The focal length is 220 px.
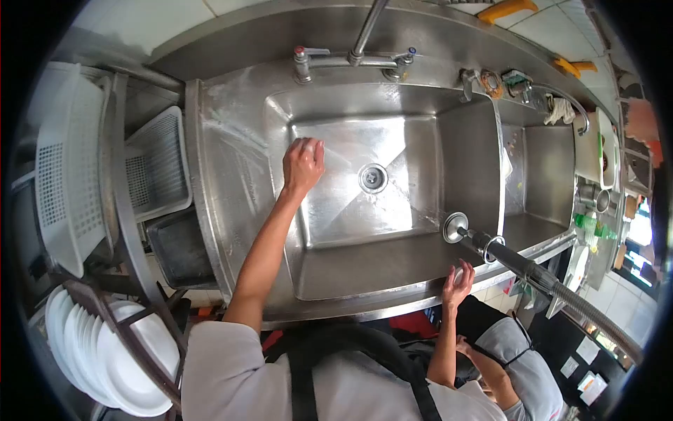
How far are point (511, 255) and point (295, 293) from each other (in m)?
0.489

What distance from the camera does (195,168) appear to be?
397 millimetres

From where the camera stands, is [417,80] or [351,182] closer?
[417,80]

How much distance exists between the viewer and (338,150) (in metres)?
0.813

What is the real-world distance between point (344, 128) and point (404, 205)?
390mm

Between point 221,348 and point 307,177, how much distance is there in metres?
0.343

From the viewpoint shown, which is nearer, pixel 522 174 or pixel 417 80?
pixel 417 80

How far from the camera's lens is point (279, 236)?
1.336 feet

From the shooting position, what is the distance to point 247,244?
0.480m

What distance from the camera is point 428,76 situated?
41.3 cm

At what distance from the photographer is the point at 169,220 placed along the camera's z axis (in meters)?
0.618

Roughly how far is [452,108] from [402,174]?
35.9cm

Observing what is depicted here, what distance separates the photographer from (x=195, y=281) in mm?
699

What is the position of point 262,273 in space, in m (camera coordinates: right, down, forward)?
(-0.142, 0.101, 0.362)

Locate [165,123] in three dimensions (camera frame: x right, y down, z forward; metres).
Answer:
(-0.550, -0.295, 0.459)

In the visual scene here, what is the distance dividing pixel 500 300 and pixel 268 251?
243.6 centimetres

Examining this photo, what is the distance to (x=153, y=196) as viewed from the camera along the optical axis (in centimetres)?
56.6

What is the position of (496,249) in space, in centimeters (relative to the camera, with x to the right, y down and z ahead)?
(23.9, 4.9, 26.5)

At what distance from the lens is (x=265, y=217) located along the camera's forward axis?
18.57 inches

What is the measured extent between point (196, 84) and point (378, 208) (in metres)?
0.772
